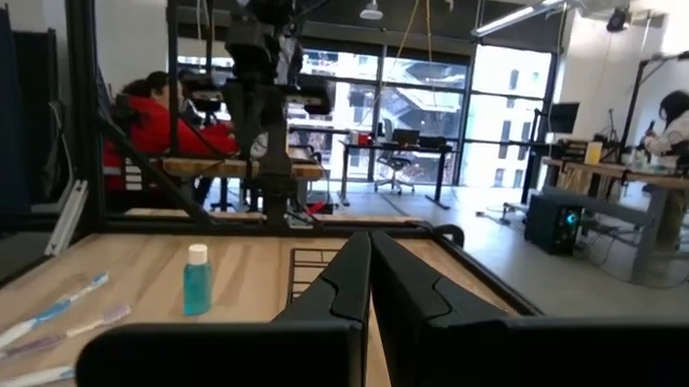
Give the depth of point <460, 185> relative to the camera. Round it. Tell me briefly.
Seen from the camera, point <460, 185> lies at a depth of 198 in.
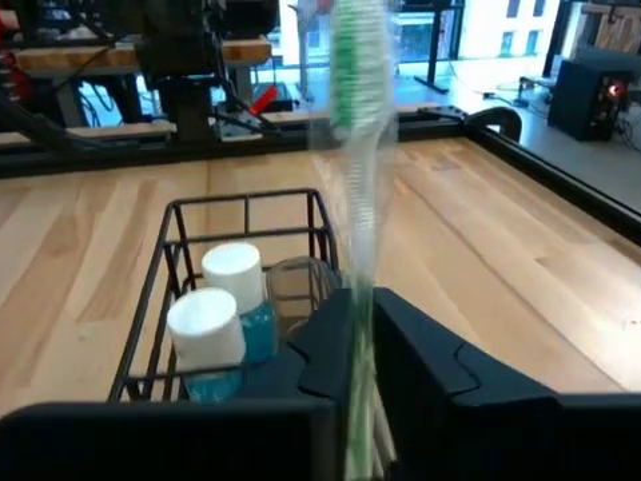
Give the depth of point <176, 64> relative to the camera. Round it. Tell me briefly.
Seen from the camera, point <176, 64> lies at a depth of 19 in.
